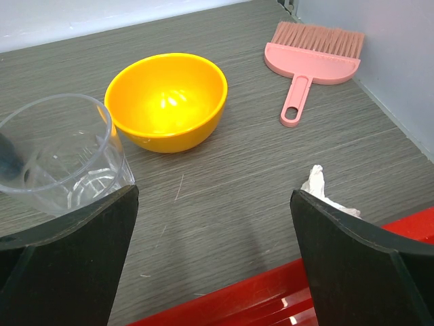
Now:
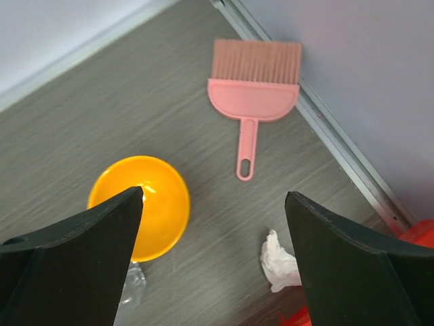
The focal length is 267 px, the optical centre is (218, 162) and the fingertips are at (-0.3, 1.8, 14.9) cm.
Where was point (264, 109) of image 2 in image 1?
[320, 71]
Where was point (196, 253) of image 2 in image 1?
[212, 185]
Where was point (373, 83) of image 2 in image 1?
out of view
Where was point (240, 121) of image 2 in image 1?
[293, 76]
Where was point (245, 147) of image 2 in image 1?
[294, 97]
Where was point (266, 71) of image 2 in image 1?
[327, 46]
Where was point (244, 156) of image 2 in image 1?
[292, 104]
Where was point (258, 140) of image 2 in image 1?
[309, 96]
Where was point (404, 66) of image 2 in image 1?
out of view
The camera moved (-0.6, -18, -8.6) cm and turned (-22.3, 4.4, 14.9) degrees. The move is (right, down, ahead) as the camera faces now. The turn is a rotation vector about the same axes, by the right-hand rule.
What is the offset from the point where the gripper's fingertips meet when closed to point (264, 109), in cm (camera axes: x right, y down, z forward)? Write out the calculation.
Same point in image 1: (320, 71)
Lens distortion: small
With the camera's turn undone = (320, 71) rotated by (22.3, -4.4, -14.9) degrees = (273, -95)
Shift in y = -95 - 109 = -204 px
Pixels from centre = -95 - 162 = -257 px
Depth = (focal length * move down - pixels from centre * move ahead) / shift = (267 * (-18) - (-257) * (-8.6)) / (-204) = (-4806 - 2210.2) / (-204) = -7016.2 / (-204) = 34.4 cm
Right of the camera = (x - centre x) * depth / focal length = (264 - 218) * 34.4 / 267 = 5.9 cm
Down from the camera = (y - centre y) * depth / focal length = (109 - 162) * 34.4 / 267 = -6.8 cm
From the fingertips = (right, down, depth) - fingertips = (5.9, -6.8, 34.4) - (-0.3, 1.8, 14.9) = (6.2, -8.6, 19.5) cm
Between the fingers? no
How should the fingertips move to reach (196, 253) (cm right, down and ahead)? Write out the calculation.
Same point in image 1: (212, 185)
Lens distortion: small
With the camera's turn undone = (212, 185) rotated by (22.3, -4.4, -14.9) degrees = (183, 83)
Shift in y = 83 - 253 = -170 px
Pixels from centre = 83 - 162 = -79 px
Depth = (focal length * move down - pixels from centre * move ahead) / shift = (267 * (-18) - (-79) * (-8.6)) / (-170) = (-4806 - 679.4) / (-170) = -5485.4 / (-170) = 32.3 cm
Right of the camera = (x - centre x) * depth / focal length = (196 - 218) * 32.3 / 267 = -2.7 cm
Down from the camera = (y - centre y) * depth / focal length = (253 - 162) * 32.3 / 267 = 11.0 cm
From the fingertips = (right, down, depth) - fingertips = (-2.7, 11.0, 32.3) - (-0.3, 1.8, 14.9) = (-2.4, 9.2, 17.4) cm
Between the fingers? no
